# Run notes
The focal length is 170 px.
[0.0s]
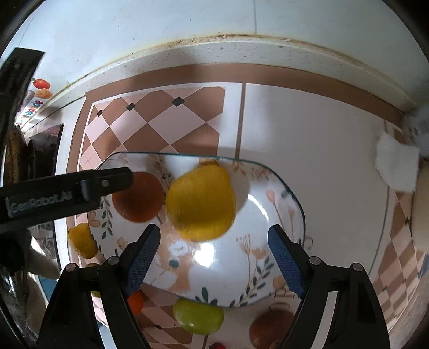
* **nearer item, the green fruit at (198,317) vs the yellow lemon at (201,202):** The yellow lemon.
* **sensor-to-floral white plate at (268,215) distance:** 6.3 inches.
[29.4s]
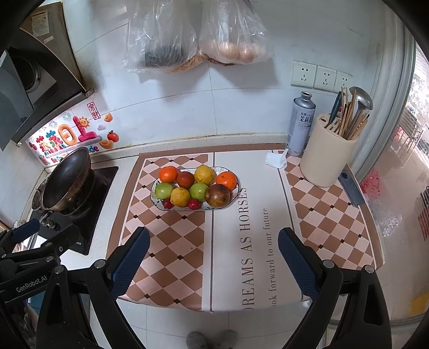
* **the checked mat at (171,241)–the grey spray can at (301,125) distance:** 21.4 inches.
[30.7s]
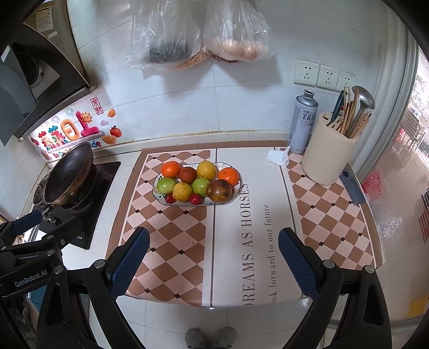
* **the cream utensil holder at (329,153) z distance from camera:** 15.6 inches.
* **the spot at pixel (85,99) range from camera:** 18.2 inches.
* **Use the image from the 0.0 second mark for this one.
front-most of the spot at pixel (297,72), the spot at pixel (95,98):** The spot at pixel (297,72).
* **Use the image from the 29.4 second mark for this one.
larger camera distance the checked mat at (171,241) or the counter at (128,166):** The counter.
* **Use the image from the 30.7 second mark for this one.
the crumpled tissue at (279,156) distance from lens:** 22.3 inches.
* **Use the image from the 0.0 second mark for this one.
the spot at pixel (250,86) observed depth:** 7.1 inches.
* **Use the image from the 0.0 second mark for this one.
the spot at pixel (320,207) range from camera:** 6.2 inches.
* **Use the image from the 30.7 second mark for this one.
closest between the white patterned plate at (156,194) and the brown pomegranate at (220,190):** The brown pomegranate.
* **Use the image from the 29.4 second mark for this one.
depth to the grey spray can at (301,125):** 18.9 inches.
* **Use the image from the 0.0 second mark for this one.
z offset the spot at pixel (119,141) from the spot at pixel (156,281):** 1.9 inches.
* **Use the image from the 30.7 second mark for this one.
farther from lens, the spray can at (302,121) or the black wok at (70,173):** The black wok.
